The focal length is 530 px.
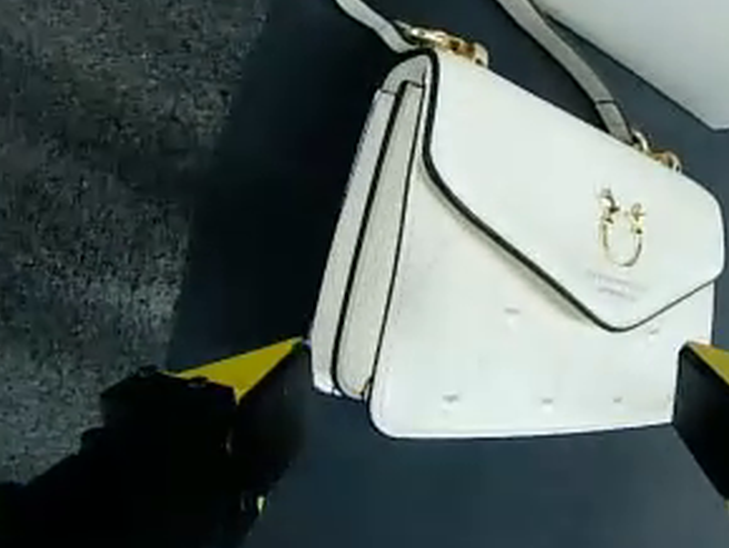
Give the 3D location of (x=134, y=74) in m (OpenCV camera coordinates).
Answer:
(-0.093, -0.071, 0.184)

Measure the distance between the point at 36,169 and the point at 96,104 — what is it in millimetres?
35

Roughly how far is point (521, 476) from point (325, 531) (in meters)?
0.117

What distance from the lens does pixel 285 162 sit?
0.213m

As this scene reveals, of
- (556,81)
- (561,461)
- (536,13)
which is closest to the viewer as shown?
(536,13)

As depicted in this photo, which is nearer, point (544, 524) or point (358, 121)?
point (358, 121)

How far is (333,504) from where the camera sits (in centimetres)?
23.6

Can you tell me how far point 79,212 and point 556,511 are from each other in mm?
301

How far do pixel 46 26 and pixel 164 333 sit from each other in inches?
4.98

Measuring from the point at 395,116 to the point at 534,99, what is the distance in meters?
0.058

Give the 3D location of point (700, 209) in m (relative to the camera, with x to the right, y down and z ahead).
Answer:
(0.171, -0.028, 0.233)

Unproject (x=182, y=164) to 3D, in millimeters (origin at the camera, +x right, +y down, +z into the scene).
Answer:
(-72, -39, 197)

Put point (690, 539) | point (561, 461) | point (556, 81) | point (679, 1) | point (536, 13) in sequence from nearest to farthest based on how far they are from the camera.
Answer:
1. point (679, 1)
2. point (536, 13)
3. point (556, 81)
4. point (561, 461)
5. point (690, 539)

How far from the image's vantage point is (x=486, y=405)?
7.05 inches

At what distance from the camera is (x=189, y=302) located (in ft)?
0.667

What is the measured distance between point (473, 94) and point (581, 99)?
137mm

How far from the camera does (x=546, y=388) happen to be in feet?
0.627

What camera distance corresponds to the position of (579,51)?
0.266 m

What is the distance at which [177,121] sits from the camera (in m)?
0.194

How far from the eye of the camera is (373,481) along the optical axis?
0.243 meters

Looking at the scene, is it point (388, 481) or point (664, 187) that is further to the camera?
point (388, 481)

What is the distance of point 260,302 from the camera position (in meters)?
0.215

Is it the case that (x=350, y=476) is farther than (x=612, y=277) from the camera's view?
Yes
